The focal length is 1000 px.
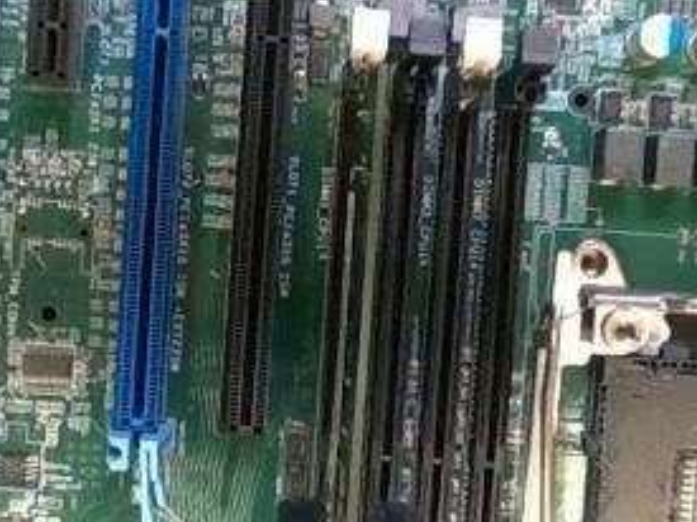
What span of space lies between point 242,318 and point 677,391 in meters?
0.088

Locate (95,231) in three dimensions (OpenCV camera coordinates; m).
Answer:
(-0.049, -0.006, 0.192)

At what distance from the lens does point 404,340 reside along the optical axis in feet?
0.645

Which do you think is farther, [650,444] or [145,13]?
[650,444]

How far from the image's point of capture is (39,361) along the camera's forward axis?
191mm

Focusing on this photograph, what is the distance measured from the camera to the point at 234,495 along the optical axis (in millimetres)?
197

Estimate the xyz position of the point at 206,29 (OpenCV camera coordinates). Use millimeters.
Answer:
(-28, -45, 192)

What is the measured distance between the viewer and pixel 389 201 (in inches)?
7.68

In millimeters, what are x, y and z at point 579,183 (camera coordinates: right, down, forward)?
(45, -15, 201)

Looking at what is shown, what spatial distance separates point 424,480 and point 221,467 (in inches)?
1.57

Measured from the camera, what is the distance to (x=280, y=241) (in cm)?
19.4

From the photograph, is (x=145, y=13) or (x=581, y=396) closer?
(x=145, y=13)

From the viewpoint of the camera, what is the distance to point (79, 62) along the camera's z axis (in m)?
0.187

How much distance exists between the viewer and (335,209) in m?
0.195

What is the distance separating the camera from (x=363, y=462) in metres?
0.197

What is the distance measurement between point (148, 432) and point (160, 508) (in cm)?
1.9

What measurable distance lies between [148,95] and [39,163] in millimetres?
26

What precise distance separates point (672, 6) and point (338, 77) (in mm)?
68

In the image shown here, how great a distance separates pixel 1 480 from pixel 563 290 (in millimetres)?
117

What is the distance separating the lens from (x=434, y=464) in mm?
198
